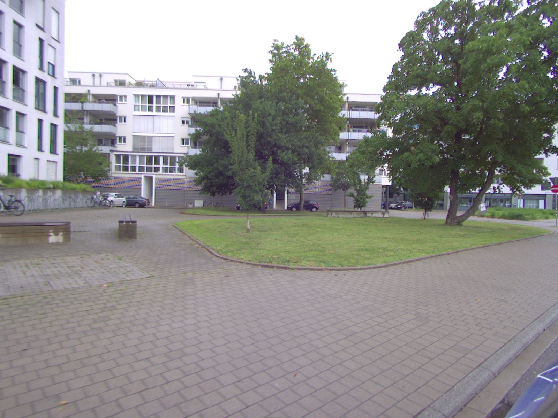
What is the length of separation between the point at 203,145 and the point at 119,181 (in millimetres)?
21991

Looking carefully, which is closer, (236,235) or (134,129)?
(236,235)

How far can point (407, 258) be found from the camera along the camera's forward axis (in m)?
8.28

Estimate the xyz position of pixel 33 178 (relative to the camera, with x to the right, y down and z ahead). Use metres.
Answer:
(-16.27, -1.92, 22.50)

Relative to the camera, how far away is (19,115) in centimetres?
2409

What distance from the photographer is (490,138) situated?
57.1ft

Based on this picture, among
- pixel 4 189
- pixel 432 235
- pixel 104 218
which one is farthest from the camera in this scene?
pixel 4 189

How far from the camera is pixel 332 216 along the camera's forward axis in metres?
22.0

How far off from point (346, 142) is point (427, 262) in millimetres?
41040

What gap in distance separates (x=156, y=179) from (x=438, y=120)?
124 feet

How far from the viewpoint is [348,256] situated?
26.6ft

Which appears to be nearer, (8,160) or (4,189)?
(4,189)

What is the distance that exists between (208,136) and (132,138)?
2783 cm

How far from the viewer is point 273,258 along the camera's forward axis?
24.6ft

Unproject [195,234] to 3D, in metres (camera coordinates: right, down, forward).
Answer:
(-2.70, 0.80, 11.17)

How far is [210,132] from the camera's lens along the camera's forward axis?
25.5 meters

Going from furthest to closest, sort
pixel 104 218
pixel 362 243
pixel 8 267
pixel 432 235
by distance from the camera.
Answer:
pixel 104 218 > pixel 432 235 > pixel 362 243 > pixel 8 267

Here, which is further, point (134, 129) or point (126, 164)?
point (126, 164)

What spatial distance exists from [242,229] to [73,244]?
561 centimetres

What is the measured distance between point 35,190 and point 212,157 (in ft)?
36.7

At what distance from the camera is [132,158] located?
46141mm

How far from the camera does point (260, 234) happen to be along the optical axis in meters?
11.3

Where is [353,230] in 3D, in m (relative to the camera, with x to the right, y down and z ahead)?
(3.16, 0.88, 14.79)
